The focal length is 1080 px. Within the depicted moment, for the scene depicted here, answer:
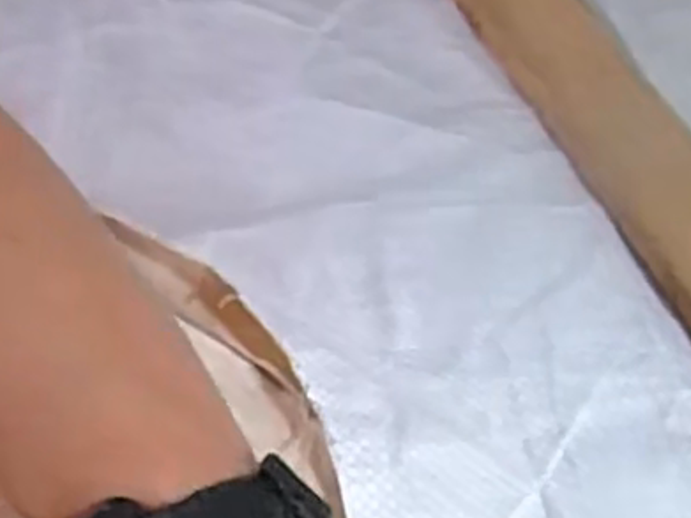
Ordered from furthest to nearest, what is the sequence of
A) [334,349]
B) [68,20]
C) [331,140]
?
1. [68,20]
2. [331,140]
3. [334,349]

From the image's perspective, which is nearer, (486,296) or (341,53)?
(486,296)

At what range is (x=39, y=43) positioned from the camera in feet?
1.461

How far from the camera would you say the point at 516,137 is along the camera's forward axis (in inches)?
15.98

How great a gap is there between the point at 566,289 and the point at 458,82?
109mm

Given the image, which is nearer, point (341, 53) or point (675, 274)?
point (675, 274)

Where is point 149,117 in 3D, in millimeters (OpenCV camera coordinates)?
(-72, -53, 412)

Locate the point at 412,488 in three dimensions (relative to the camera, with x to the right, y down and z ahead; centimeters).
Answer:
(2.0, 6.5, 31.0)

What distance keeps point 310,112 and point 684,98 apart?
0.492 ft

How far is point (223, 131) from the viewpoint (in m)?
0.409

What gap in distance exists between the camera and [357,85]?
42.5cm

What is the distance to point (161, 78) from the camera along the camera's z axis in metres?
0.427

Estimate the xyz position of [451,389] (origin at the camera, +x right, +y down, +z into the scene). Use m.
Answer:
(0.033, 0.040, 0.333)

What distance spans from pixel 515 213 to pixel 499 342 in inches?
2.16

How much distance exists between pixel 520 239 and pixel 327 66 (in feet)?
0.377

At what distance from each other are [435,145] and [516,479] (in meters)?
0.136

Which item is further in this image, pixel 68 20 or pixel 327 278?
pixel 68 20

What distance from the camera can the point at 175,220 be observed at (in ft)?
1.205

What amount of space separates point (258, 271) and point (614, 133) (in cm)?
14.5

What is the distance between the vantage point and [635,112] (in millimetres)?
398

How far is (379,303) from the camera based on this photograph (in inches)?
13.85

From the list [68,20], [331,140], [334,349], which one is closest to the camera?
[334,349]

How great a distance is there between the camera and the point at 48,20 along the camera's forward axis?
45.5 centimetres
